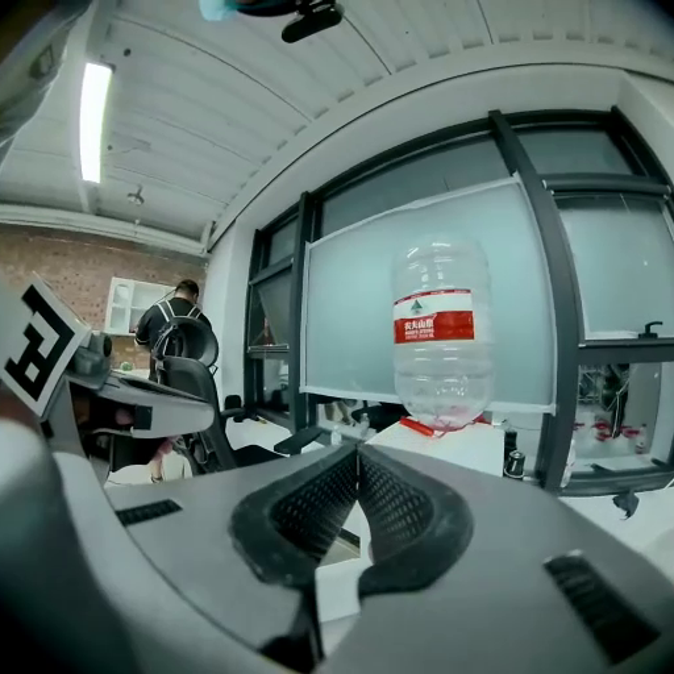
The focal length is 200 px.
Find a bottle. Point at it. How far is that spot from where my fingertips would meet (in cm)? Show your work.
Where the fingertips would meet: pixel (350, 436), depth ≈ 10.7 cm
Bottle: pixel (439, 345), depth ≈ 35.9 cm
Ahead = object depth − fingertip depth = 35.9 − 10.7 = 25.2 cm
Right of the fingertips ≈ 15.1 cm
Down from the fingertips ≈ -4.9 cm
Distance = √(ahead² + right² + down²) = √(25.2² + 15.1² + (-4.9)²) = 29.8 cm
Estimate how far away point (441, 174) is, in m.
1.012
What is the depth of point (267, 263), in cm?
204.7
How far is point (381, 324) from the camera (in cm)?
116.9
